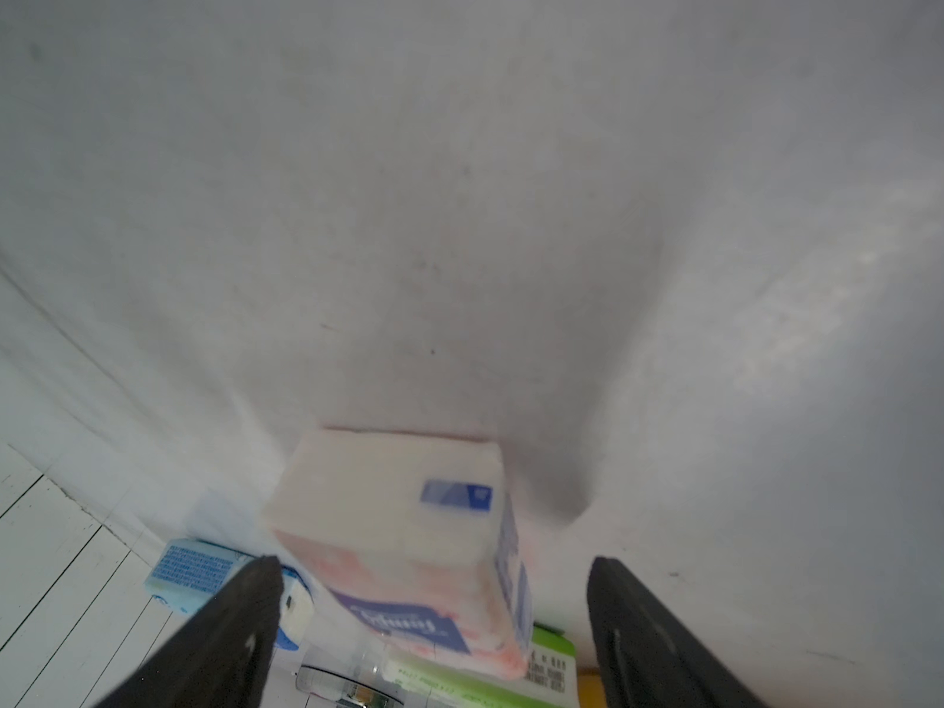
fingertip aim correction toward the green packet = right: 46 mm; down: 83 mm
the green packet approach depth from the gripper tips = 22 mm
